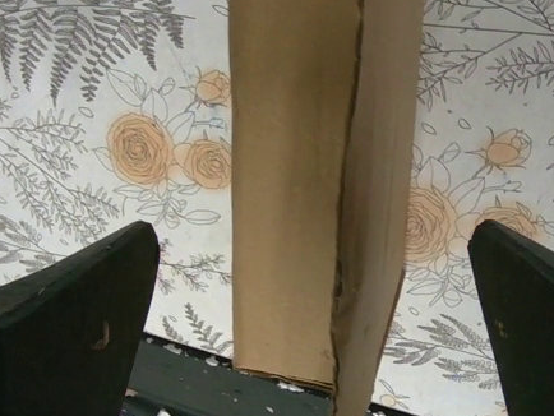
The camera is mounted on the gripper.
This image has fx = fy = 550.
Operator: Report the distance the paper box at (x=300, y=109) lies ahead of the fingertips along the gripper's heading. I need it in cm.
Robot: 3.2
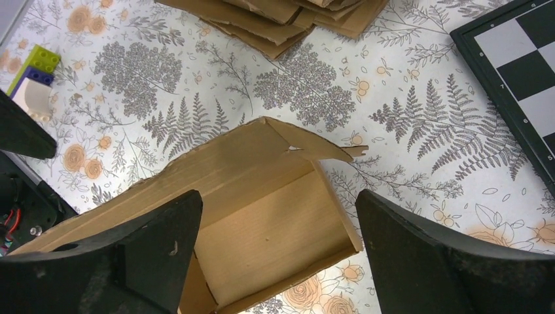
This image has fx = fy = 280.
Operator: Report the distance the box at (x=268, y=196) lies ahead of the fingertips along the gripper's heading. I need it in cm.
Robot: 8.8
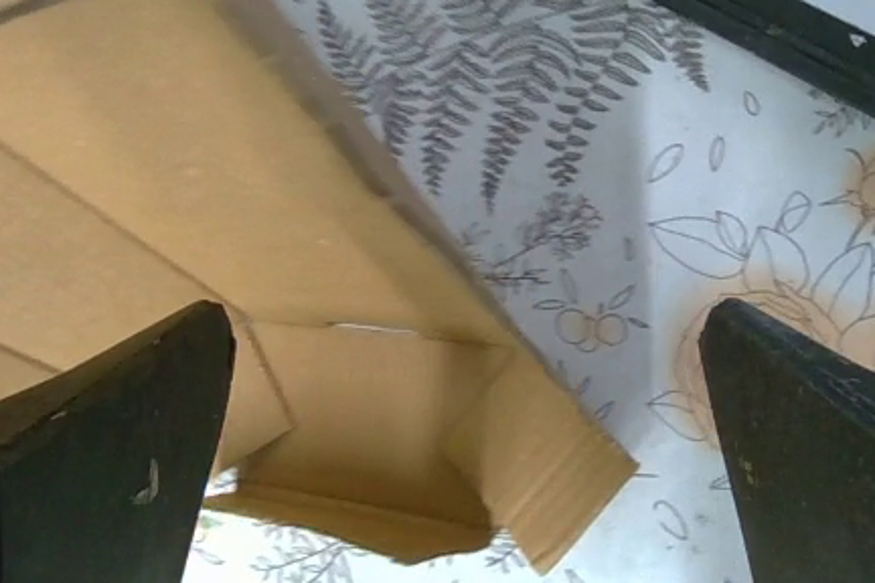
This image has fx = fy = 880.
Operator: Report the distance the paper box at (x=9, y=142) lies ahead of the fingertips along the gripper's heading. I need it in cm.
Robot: 4.9
